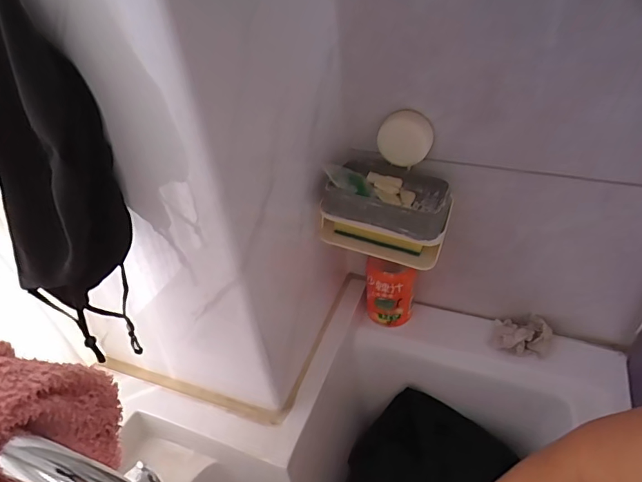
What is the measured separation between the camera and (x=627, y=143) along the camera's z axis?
1.285 feet

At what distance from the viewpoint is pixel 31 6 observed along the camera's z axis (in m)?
0.26

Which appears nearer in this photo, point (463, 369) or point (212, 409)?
point (212, 409)

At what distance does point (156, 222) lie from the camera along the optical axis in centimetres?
39.9

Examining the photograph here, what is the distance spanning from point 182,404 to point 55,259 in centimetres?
25.0

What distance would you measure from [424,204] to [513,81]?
0.14 meters

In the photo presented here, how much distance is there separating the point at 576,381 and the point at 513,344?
0.256 feet

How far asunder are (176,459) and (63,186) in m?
0.35

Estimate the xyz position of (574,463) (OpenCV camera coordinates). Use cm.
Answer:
(19.6, 17.2, 33.6)

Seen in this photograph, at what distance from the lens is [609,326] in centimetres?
51.5

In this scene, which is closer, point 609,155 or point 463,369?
point 609,155

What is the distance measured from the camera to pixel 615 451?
323 mm

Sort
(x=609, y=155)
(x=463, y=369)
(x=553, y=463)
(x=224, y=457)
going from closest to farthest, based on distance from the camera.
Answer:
(x=553, y=463)
(x=609, y=155)
(x=224, y=457)
(x=463, y=369)

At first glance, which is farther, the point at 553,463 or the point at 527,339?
the point at 527,339

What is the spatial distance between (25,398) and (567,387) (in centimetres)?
52.6

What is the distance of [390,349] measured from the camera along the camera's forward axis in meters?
0.57

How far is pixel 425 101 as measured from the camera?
0.43 m

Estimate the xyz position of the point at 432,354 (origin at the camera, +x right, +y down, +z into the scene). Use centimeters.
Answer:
(14.4, 14.6, 56.3)

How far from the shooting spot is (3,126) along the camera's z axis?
0.28 m

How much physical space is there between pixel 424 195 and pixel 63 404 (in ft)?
1.21

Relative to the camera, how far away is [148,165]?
13.69 inches

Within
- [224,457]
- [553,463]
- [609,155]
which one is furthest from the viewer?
[224,457]

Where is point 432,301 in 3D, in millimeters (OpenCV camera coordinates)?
(156, 84, 611)
